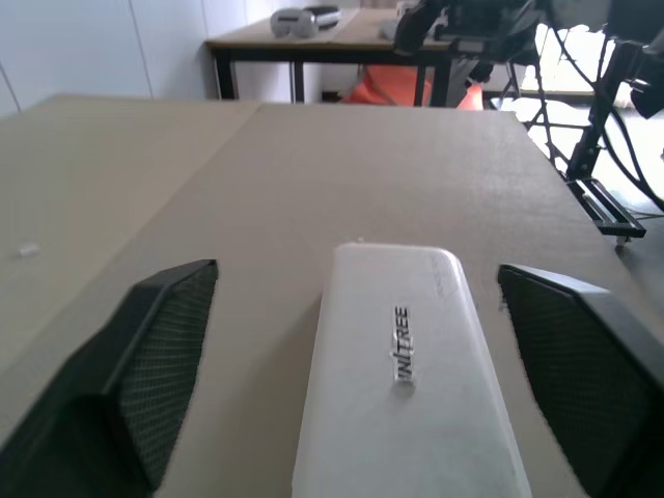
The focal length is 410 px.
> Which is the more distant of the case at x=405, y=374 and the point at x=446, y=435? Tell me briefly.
The case at x=405, y=374 is further.
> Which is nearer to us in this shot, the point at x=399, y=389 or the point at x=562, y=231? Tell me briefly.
The nearer one is the point at x=399, y=389.
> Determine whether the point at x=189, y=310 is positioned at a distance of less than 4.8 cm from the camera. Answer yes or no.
no
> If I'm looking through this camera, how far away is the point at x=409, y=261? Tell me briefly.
Depth: 22.4 cm.
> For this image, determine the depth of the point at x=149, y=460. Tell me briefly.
About 6.5 cm from the camera.
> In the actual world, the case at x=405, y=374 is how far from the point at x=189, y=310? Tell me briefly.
Best guess: 9.8 cm.
